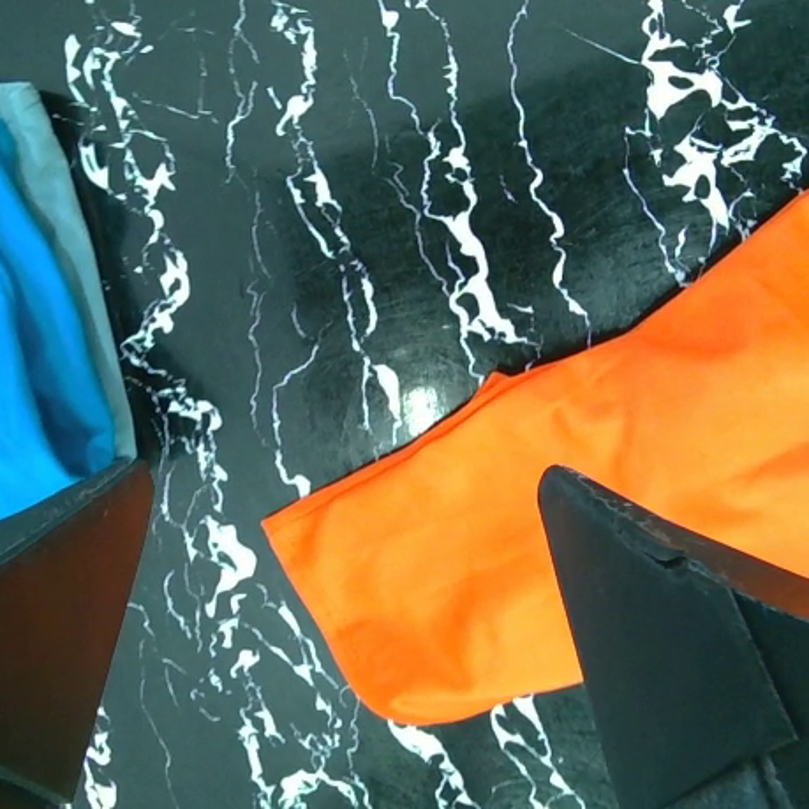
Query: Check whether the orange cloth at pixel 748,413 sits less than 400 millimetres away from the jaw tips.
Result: yes
